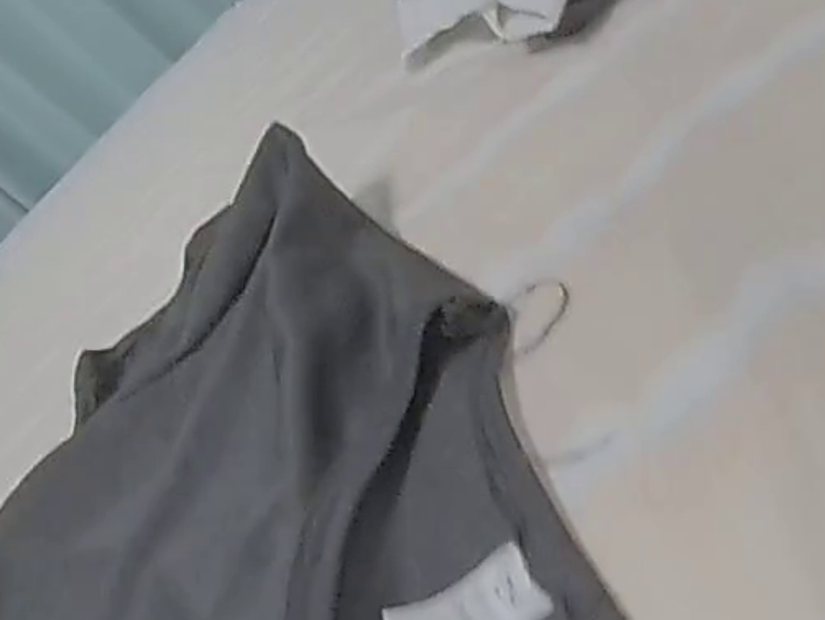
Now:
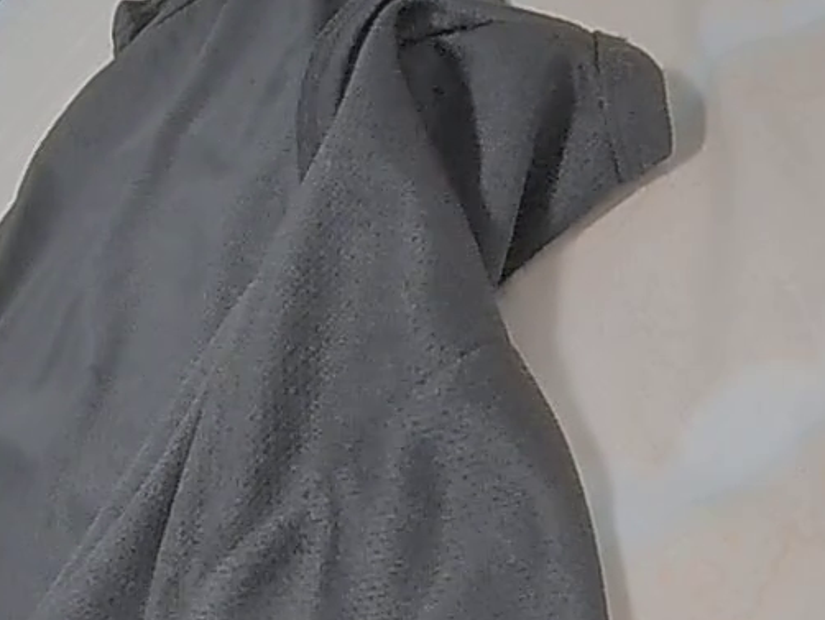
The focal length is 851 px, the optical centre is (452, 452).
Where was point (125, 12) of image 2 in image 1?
[88, 364]
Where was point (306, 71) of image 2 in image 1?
[296, 546]
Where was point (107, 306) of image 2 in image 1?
out of view
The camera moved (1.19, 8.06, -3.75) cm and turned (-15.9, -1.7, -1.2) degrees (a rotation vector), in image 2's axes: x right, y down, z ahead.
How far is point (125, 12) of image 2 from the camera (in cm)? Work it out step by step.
Match in image 1: (88, 364)
Lens distortion: too large to triangulate
Depth ≈ 40.4 cm
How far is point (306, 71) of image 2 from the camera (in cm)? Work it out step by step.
Match in image 1: (296, 546)
Lens distortion: too large to triangulate
Depth ≈ 24.3 cm
